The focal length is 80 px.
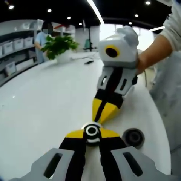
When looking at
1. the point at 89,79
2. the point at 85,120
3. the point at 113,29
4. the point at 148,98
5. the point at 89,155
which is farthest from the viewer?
the point at 113,29

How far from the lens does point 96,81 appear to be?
0.314m

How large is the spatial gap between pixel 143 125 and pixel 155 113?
6.2cm

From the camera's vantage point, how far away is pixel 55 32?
2.394m

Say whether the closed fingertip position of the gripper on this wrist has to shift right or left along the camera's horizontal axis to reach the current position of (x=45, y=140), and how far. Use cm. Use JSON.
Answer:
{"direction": "left", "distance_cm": 9.1}

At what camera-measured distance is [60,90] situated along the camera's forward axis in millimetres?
271

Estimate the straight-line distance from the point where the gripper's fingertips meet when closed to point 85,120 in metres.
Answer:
0.047

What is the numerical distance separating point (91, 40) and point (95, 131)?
213.59 inches

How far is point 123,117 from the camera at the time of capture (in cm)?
15.7

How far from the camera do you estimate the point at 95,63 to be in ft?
1.897

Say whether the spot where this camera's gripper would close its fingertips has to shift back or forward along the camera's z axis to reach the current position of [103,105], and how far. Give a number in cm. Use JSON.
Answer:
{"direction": "forward", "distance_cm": 3.9}

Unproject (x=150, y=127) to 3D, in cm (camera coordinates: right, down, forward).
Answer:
(12.9, 7.8, 12.2)

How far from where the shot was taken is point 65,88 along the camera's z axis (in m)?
0.281

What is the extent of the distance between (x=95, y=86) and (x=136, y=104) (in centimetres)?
14.7

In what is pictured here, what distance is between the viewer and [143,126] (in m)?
0.128

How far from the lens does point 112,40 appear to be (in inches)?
4.44

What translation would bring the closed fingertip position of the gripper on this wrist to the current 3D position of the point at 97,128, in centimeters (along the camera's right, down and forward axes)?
(0.8, 0.2, 0.9)

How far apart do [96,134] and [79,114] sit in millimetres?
74

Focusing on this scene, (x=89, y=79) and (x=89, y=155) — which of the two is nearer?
(x=89, y=155)

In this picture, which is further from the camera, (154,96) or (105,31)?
(105,31)

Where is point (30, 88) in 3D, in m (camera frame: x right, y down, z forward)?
(-0.294, -0.014, 0.312)

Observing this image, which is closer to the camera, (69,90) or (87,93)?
(87,93)

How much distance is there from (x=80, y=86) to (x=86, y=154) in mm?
221

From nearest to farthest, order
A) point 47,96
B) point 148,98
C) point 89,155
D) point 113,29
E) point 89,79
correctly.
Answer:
point 89,155
point 148,98
point 47,96
point 89,79
point 113,29

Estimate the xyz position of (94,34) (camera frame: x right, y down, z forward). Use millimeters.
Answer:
(273, -3572, 4200)

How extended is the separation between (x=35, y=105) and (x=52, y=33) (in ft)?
11.394

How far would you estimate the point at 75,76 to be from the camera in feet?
1.220
